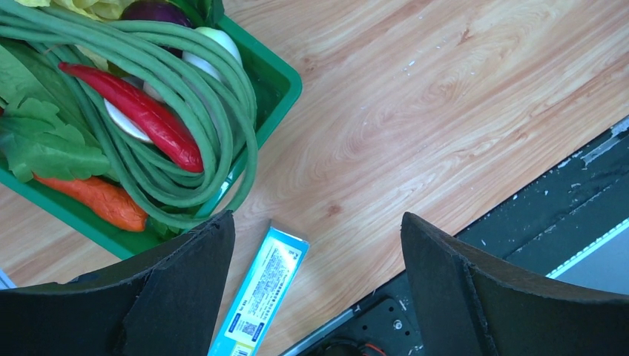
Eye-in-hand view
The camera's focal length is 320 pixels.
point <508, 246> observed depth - 0.415 m
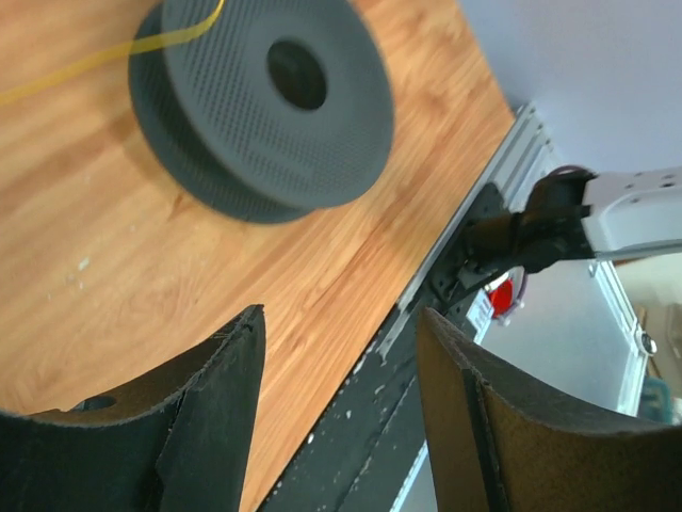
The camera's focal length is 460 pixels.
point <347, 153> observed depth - 0.356 m
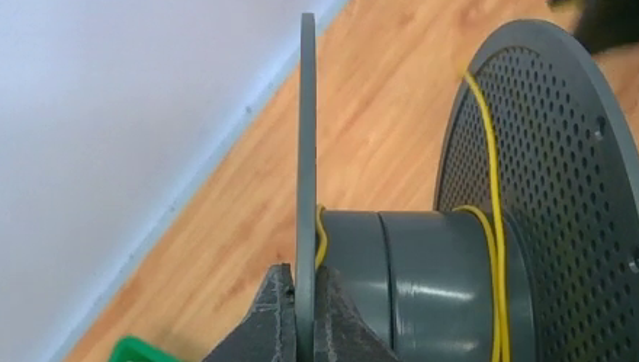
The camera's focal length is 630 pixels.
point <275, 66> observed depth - 0.757 m
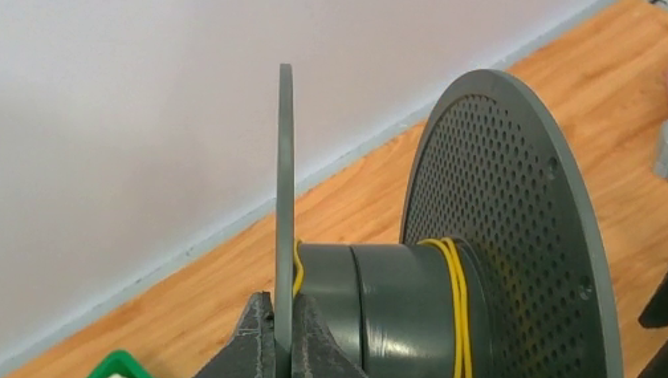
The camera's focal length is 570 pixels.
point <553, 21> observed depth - 0.870 m
